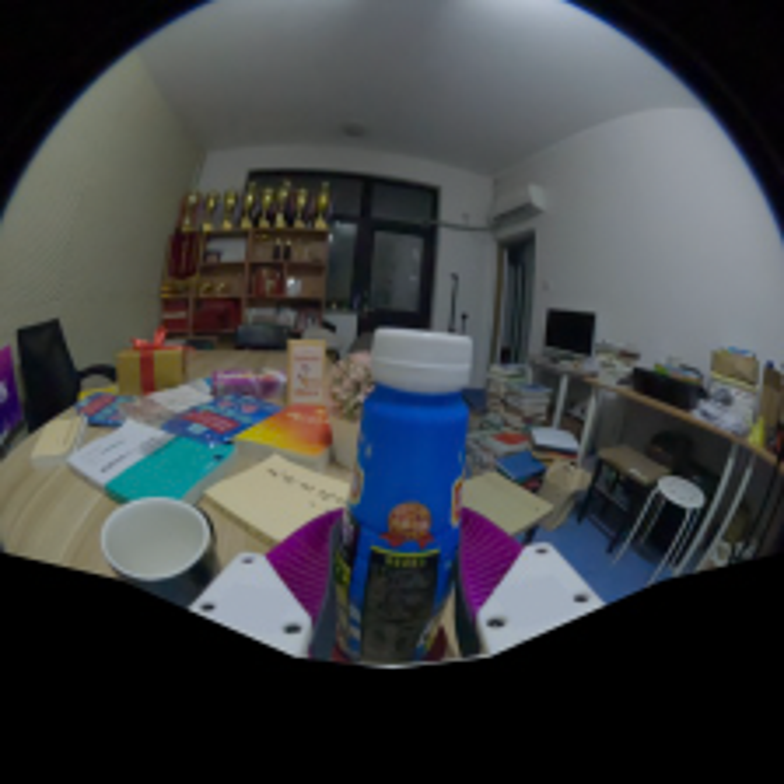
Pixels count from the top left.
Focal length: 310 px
Query: Where in the image can you see a white cap?
Result: x=421, y=358
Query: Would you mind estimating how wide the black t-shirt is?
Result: not found
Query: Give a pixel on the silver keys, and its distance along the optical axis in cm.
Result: no silver keys in view
